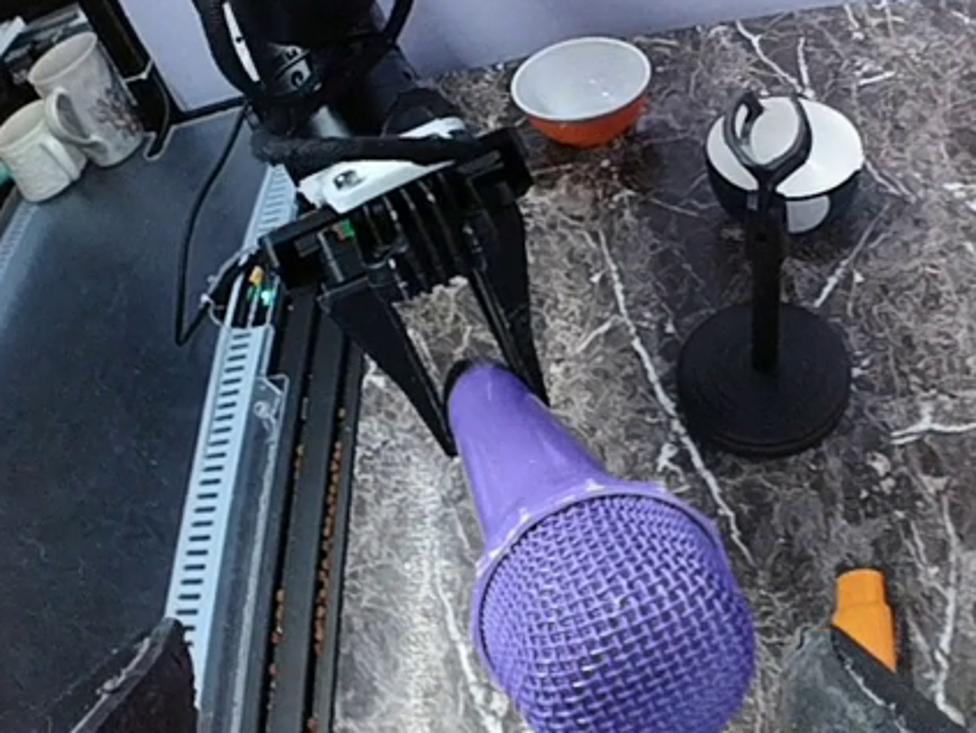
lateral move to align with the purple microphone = Right by 2 cm.
